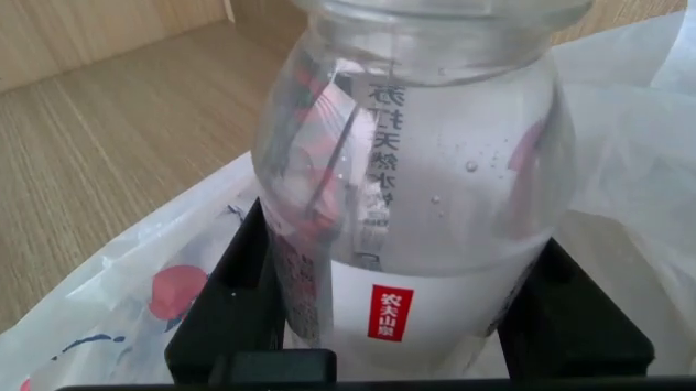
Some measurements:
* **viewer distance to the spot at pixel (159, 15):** 354 mm
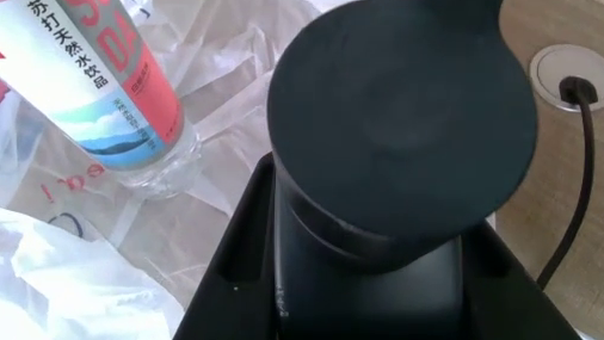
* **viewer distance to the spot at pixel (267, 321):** 73 mm
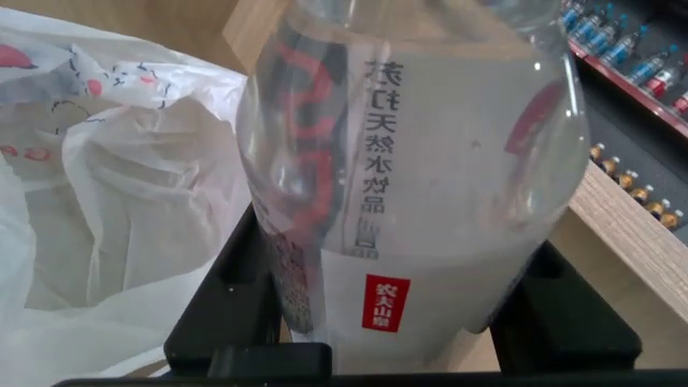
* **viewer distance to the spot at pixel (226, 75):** 274 mm
